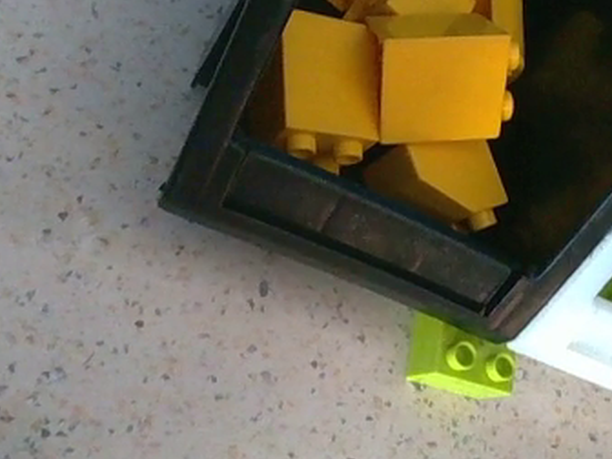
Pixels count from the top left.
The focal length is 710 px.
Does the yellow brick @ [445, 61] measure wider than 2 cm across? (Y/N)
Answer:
Y
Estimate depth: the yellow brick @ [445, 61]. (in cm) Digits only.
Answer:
21.3
